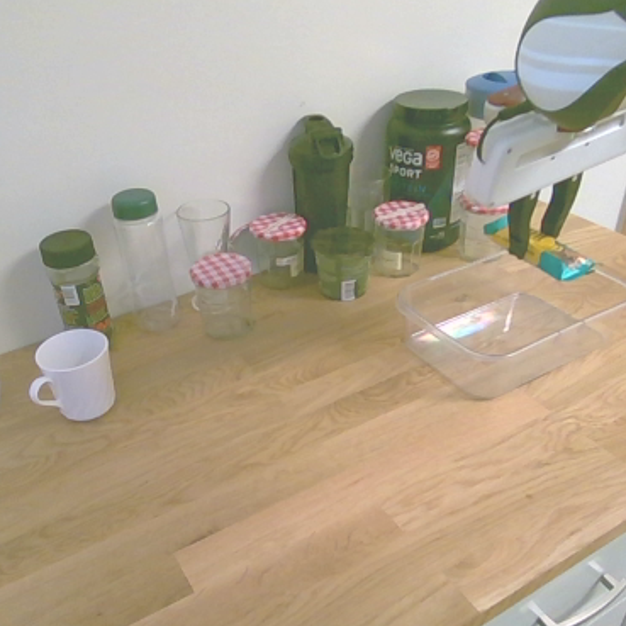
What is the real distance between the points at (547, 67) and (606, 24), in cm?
4.7
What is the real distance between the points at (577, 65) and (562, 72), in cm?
1.2
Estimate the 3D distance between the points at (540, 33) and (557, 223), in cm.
30.2
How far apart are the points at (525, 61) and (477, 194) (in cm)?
17.4
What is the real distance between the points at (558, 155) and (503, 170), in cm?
7.1
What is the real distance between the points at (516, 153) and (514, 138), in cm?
1.7
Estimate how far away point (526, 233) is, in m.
0.72
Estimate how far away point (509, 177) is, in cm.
64.3
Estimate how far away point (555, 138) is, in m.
0.64
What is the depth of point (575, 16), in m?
0.45
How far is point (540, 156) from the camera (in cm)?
64.8
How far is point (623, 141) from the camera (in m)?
0.69
